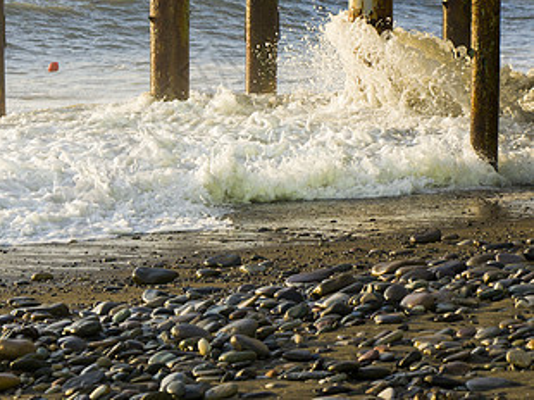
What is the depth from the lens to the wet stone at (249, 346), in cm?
787.9
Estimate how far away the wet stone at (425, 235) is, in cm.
1158.2
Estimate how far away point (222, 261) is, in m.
10.977
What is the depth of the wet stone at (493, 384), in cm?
689.5
